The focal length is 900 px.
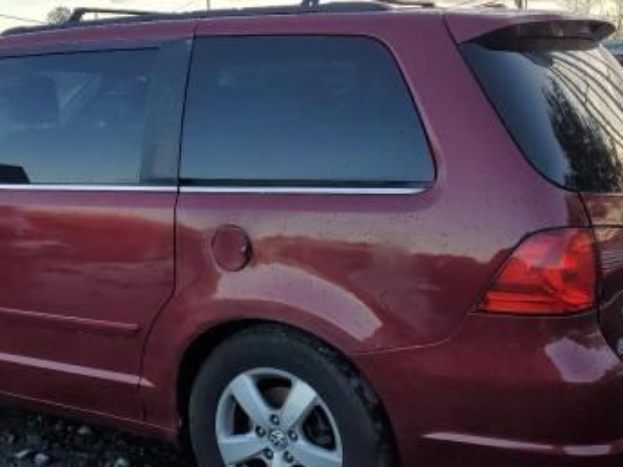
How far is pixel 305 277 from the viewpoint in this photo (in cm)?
289

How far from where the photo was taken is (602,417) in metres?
2.68

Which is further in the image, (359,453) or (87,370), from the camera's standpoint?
(87,370)

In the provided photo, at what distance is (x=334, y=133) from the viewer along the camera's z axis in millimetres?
2959

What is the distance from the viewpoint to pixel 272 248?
295cm

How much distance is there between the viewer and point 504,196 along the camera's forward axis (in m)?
2.68

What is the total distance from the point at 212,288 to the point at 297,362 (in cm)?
39

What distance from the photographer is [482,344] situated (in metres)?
2.70

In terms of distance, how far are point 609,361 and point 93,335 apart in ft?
5.97

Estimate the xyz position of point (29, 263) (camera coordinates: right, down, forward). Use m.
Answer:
(-1.11, 0.12, 3.48)

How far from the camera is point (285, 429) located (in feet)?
9.97

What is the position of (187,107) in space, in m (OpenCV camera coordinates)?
(-0.45, -0.45, 3.23)

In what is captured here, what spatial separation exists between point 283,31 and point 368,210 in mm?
746

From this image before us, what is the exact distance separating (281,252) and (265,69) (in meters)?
0.66

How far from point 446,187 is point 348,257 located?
1.21 feet

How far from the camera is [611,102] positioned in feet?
10.6

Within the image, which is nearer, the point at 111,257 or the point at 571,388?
the point at 571,388

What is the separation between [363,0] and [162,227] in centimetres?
118

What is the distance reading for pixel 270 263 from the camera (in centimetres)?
295

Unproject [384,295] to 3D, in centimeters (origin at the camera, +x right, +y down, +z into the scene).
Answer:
(22, 19, 279)

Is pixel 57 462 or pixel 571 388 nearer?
pixel 571 388
